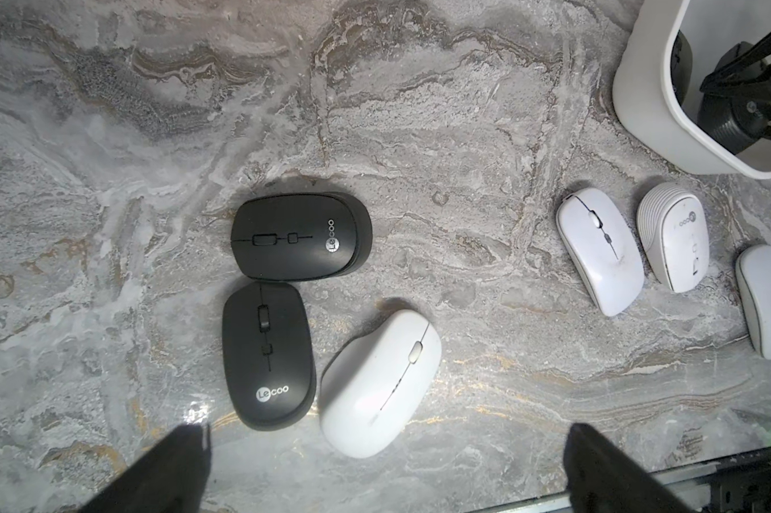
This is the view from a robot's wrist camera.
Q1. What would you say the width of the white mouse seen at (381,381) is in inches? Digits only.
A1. 2.7

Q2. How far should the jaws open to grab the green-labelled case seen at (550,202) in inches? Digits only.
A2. not in frame

